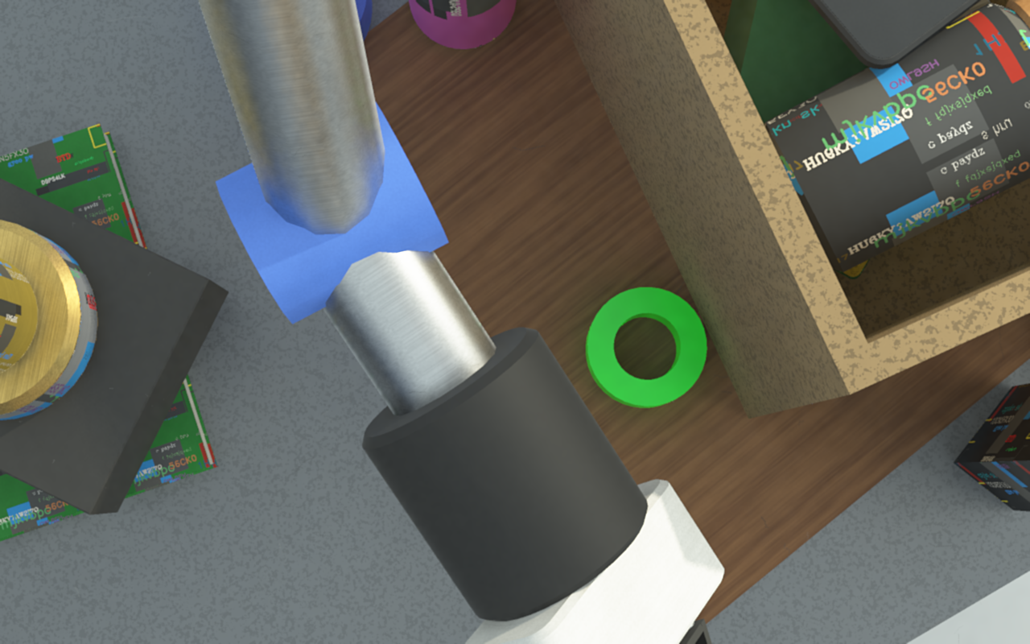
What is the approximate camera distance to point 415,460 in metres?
0.49

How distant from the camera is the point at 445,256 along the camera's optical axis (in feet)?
2.42

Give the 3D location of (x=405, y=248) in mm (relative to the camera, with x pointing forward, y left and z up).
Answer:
(497, 36, 24)

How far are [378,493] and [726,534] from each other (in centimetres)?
16.9

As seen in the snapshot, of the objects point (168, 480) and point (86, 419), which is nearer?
point (86, 419)

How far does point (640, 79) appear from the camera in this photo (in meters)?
0.62

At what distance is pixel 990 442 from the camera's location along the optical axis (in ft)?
2.27

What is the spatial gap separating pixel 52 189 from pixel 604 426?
290 millimetres

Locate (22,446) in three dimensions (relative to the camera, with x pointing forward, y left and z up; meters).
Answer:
(0.662, 0.217, -0.055)

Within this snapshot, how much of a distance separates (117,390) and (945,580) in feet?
1.31

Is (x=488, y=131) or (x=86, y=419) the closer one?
(x=86, y=419)

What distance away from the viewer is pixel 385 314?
0.50 m

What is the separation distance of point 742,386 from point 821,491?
0.07 meters

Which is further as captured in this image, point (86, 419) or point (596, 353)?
point (596, 353)

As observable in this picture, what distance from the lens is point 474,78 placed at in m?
0.74

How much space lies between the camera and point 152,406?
0.68 m

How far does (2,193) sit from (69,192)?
5.2cm

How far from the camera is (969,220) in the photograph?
28.95 inches

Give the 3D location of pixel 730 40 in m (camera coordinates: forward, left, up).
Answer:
(0.663, -0.095, 0.124)

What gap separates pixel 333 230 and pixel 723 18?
33.1 centimetres

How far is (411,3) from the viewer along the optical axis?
0.72 metres
